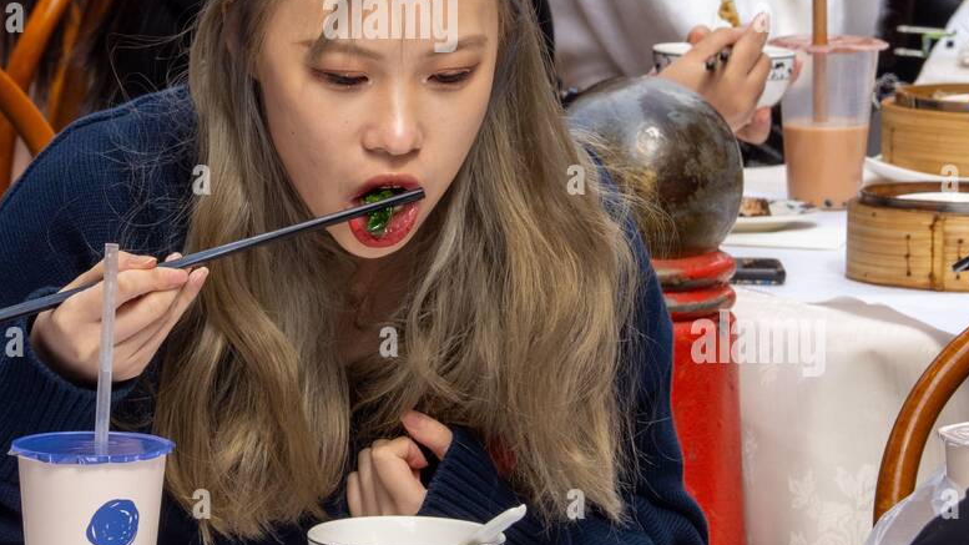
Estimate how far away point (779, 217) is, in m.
2.824
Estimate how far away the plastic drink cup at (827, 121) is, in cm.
287.5
